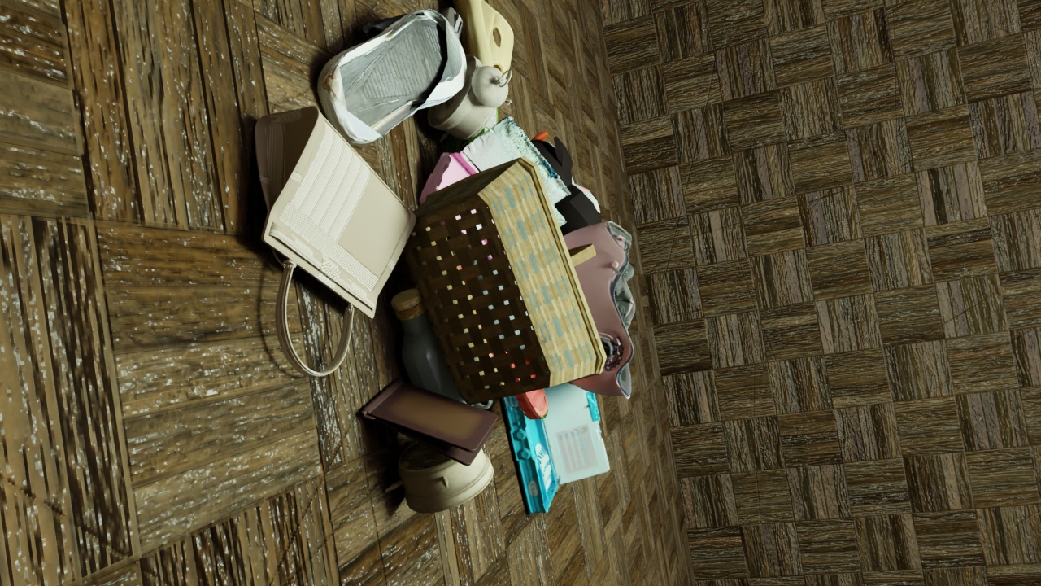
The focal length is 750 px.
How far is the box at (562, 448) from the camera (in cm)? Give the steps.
Edge pixels: (508, 396), (535, 513)
Actual size ≈ 18.4 cm
Size in the image = √((535 − 508)² + (513 − 396)²) = 120 px
Depth = focal length × actual size / size in the image = 750 × 18.4 / 120 = 115.0 cm
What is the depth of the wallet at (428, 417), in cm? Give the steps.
Edge pixels: (376, 394), (484, 445)
Actual size ≈ 11.7 cm
Size in the image = √((484 − 376)² + (445 − 394)²) = 119 px
Depth = focal length × actual size / size in the image = 750 × 11.7 / 119 = 73.7 cm
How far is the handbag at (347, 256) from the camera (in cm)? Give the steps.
Edge pixels: (293, 109), (335, 370)
Actual size ≈ 22.8 cm
Size in the image = √((335 − 293)² + (370 − 109)²) = 264 px
Depth = focal length × actual size / size in the image = 750 × 22.8 / 264 = 64.8 cm
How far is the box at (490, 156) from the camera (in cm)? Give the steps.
Edge pixels: (432, 170), (569, 193)
Actual size ≈ 18.7 cm
Size in the image = √((569 − 432)² + (193 − 170)²) = 139 px
Depth = focal length × actual size / size in the image = 750 × 18.7 / 139 = 100.9 cm
